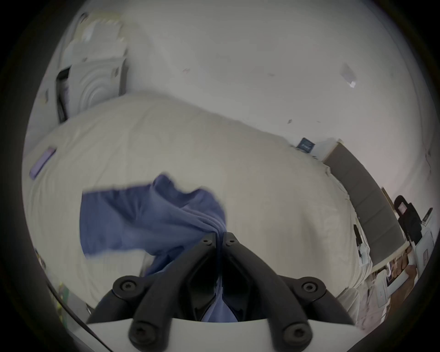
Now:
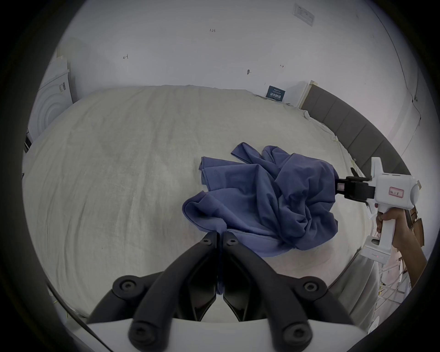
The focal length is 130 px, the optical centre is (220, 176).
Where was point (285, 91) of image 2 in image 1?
[315, 145]
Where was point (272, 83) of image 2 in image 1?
[306, 135]
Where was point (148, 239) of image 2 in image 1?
hidden
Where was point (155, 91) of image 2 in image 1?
[211, 120]
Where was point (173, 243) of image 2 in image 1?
hidden
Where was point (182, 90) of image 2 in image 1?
[235, 128]
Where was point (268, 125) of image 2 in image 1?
[302, 184]
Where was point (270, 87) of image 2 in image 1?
[303, 139]
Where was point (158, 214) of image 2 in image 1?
hidden
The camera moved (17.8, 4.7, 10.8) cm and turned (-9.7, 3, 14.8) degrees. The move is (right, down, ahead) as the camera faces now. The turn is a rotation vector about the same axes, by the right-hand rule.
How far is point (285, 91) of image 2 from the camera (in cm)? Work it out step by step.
Match in image 1: (315, 145)
Lens distortion: too large to triangulate
Estimated depth ≈ 93.9 cm
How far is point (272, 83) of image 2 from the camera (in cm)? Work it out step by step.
Match in image 1: (306, 135)
Lens distortion: too large to triangulate
Estimated depth ≈ 88.3 cm
